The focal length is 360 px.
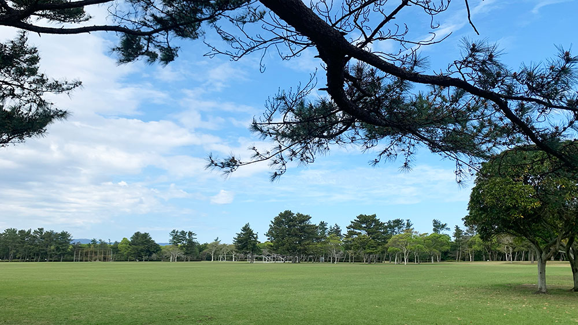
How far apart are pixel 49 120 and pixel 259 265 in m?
34.3

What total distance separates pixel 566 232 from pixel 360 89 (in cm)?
1111

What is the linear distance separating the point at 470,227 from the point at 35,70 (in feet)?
44.5

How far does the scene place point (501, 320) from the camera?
23.7 ft

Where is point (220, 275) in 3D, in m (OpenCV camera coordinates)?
(-3.95, 6.54, 20.84)

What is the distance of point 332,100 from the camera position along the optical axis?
395 cm

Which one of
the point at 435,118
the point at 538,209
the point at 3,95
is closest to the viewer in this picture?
the point at 435,118

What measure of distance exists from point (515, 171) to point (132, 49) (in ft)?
14.2

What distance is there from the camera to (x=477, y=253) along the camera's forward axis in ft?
188

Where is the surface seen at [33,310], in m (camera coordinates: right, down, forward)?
(-5.93, 3.43, 8.38)

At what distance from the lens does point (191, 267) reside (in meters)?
33.4

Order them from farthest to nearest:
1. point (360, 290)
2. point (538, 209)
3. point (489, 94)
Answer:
point (360, 290) → point (538, 209) → point (489, 94)

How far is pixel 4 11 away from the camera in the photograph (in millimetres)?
3930

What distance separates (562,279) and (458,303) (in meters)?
11.6

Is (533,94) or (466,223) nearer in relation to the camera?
(533,94)

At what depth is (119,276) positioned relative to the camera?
20078 mm

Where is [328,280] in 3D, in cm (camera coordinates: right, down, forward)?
(188, 561, 1719)

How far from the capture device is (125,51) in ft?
13.3

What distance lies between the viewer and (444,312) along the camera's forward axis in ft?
26.2

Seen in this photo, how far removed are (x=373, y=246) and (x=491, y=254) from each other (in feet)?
77.3

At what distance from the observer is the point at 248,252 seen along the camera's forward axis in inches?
2197

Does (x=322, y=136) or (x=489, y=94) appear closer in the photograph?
(x=489, y=94)
